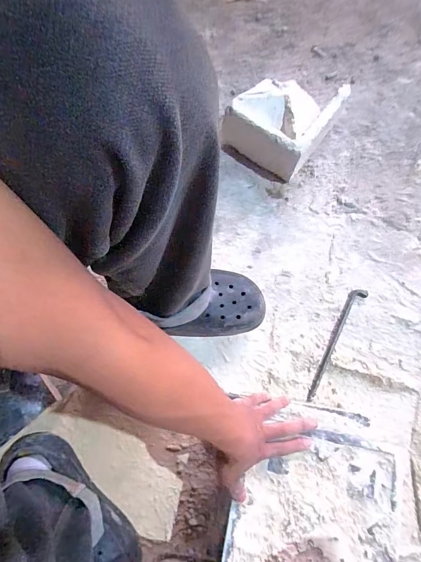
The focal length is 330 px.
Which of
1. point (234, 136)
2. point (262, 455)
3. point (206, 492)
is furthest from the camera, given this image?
point (234, 136)

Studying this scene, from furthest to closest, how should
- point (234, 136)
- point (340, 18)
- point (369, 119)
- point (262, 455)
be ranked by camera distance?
point (340, 18) > point (369, 119) > point (234, 136) > point (262, 455)

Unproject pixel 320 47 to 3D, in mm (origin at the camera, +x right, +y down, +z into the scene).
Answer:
(275, -584, 832)

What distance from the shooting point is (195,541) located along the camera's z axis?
1.775 ft

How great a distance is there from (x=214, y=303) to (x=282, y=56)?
26.10 inches

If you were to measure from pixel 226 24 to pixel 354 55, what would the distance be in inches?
13.33

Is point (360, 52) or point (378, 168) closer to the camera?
point (378, 168)

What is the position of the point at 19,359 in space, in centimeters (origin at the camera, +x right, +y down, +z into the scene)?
(-9.9, 4.1, 17.2)

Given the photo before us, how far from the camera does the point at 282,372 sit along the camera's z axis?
61.2cm

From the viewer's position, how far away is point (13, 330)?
159mm

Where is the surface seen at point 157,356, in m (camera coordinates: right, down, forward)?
(-0.035, 0.049, 0.216)

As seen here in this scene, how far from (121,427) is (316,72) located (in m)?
0.90

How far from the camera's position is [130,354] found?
19.7 cm

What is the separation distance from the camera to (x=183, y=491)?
1.833 ft

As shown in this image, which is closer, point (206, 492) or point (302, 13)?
point (206, 492)

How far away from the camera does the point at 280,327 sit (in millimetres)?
634

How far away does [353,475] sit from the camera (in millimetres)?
460

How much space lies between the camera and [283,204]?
2.286 feet

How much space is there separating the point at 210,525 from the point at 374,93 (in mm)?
963

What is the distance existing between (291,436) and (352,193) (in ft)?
1.69

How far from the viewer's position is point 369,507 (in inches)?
17.76

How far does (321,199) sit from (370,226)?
0.12 metres

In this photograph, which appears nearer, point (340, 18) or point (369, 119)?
point (369, 119)
